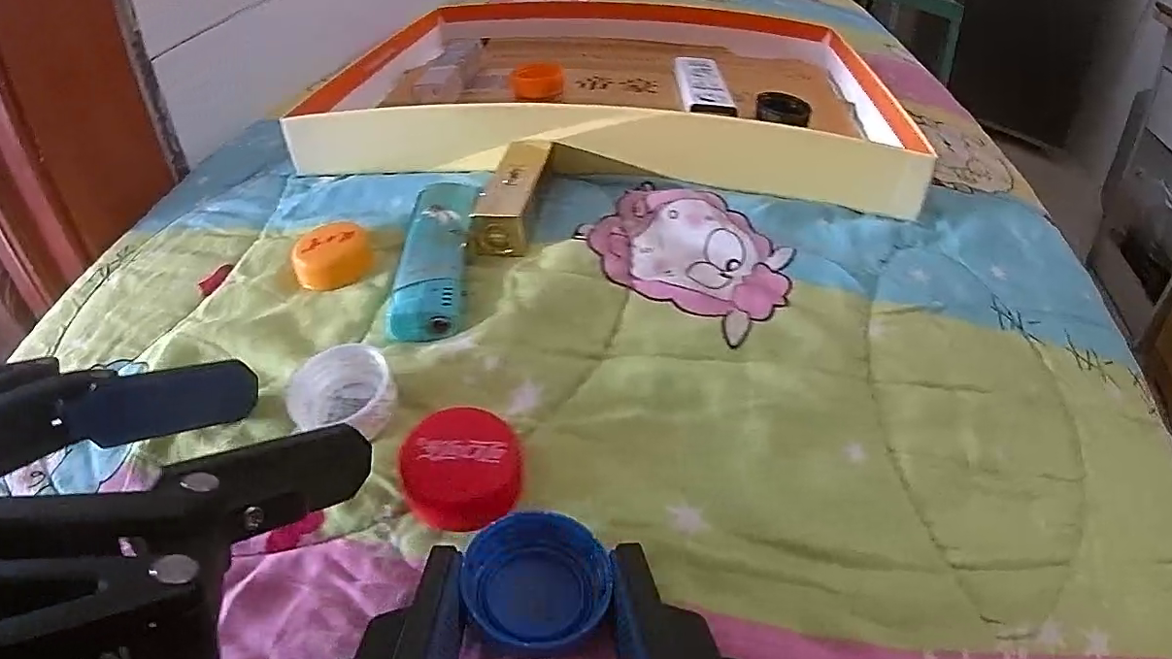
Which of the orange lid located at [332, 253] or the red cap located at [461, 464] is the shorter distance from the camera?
The red cap.

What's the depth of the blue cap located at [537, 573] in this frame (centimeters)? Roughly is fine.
12 centimeters.

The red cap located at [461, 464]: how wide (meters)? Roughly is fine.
0.03 meters.

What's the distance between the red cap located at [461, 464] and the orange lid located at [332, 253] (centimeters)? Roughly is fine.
11 centimeters.

